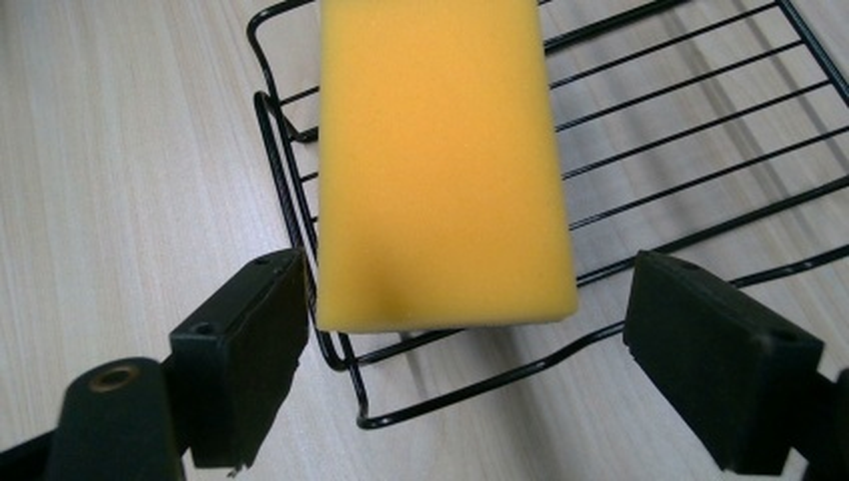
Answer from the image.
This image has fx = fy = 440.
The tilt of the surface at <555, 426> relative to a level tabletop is 0°.
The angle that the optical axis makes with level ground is 75°.
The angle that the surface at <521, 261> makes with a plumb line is 87°.
